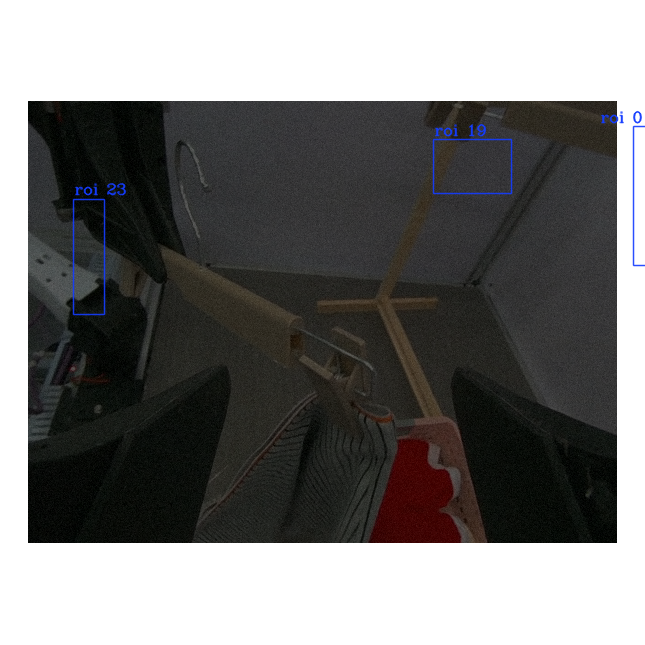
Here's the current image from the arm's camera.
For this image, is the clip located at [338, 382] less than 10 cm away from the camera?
No.
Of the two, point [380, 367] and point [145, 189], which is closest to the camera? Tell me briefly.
Point [145, 189], I think.
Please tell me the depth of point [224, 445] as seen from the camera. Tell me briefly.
Approximately 58.1 cm.
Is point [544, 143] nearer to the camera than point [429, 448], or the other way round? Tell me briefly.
Point [429, 448] sits closer.
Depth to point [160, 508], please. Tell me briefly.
Roughly 9.7 cm.
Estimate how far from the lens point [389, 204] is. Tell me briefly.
Around 82.6 cm.
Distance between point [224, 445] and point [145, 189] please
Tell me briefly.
About 39.6 cm, straight-line.
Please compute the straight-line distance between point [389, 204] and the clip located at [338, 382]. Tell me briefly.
That's roughly 71.4 cm.
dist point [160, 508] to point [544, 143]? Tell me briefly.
About 90.7 cm apart.
